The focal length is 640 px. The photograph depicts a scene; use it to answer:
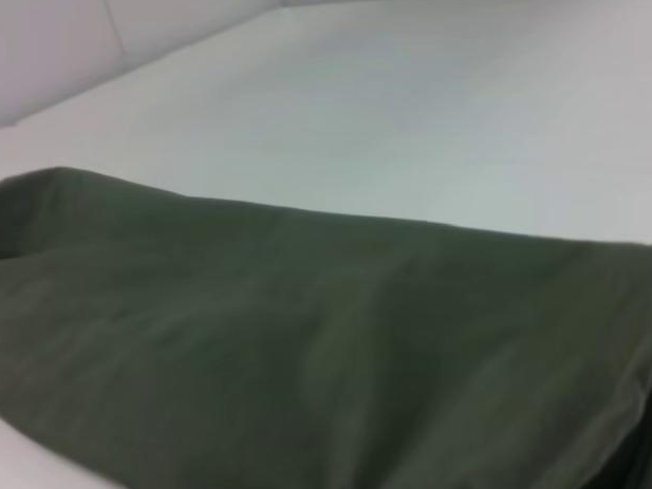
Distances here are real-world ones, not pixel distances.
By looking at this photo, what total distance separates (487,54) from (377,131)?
0.229 m

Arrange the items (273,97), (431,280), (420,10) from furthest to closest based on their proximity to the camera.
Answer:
(420,10) → (273,97) → (431,280)

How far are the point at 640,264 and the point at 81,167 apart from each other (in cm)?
55.1

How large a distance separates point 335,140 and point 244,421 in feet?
1.175

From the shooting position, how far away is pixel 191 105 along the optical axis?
2.665 ft

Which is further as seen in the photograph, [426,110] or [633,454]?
[426,110]

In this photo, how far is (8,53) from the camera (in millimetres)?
896

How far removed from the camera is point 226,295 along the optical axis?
376 millimetres

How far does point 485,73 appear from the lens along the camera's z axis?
26.88 inches

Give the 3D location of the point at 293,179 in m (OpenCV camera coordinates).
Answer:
(-0.028, -0.056, 0.542)

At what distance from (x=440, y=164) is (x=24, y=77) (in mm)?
684

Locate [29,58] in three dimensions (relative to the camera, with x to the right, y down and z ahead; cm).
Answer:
(-42.0, -26.4, 91.9)

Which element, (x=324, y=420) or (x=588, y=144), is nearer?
(x=324, y=420)

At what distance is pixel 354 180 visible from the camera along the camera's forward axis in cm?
51.4

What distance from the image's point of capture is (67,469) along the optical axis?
293mm

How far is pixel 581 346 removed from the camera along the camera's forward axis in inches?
11.50

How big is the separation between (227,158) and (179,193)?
0.110 m

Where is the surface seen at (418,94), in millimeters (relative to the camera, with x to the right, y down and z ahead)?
(97, -157, 670)

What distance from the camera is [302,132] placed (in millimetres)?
640

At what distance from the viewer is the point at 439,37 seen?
2.804 feet

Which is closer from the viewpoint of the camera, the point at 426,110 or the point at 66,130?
the point at 426,110

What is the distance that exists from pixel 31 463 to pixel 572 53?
0.630 metres

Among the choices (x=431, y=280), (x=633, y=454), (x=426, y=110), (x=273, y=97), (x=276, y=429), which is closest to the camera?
(x=633, y=454)
